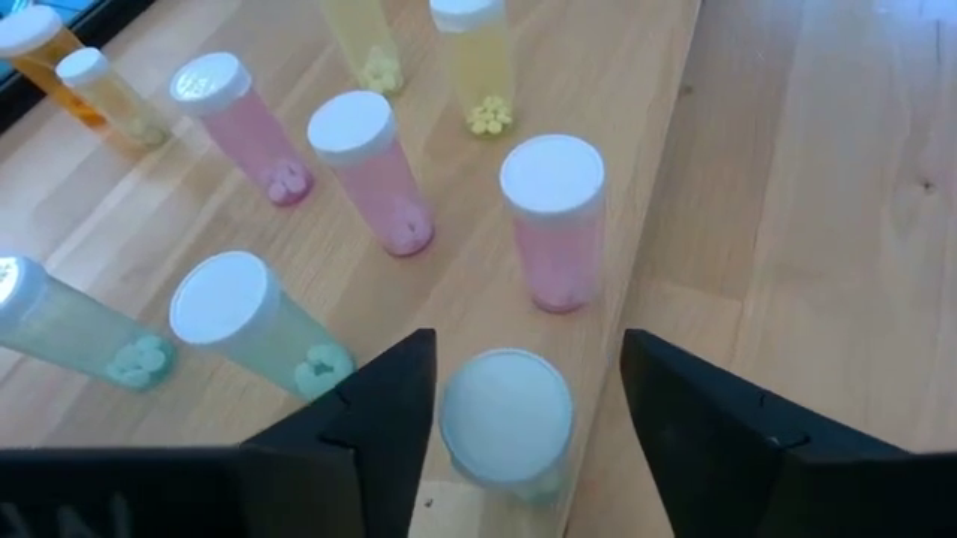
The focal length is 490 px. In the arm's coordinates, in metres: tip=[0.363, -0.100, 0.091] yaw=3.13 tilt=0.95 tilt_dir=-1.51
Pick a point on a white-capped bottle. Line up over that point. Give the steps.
White-capped bottle: at (509, 416)
Going straight down, the gripper lands at: (527, 357)
Gap right in the image: about -0.005 m
Gap up in the image: about -0.016 m
Image right, in the arm's axes = (cos(yaw), sin(yaw)) = (cos(3.13), sin(3.13)) = (-1.000, 0.012)
Image up, in the arm's axes = (-sin(yaw), cos(yaw)) = (-0.012, -1.000)
Move = gap right * image right + gap up * image up = -0.005 * (-1.000, 0.012) + (-0.016) * (-0.012, -1.000) = (0.005, 0.016) m
New position = tip + move = (0.363, -0.100) + (0.005, 0.016) = (0.368, -0.084) m
Distance to move = sqrt(0.005^2 + 0.016^2) = 0.017 m
Lined up before the move (within 0.02 m)? 0.017 < 0.02, so yes
